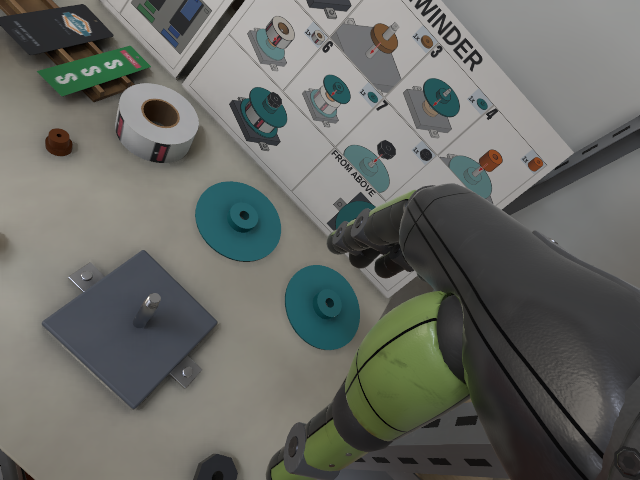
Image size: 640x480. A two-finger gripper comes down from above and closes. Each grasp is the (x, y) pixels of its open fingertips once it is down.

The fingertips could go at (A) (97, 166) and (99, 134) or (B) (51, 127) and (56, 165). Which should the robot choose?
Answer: B

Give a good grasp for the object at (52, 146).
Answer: [[32, 142], [85, 149]]

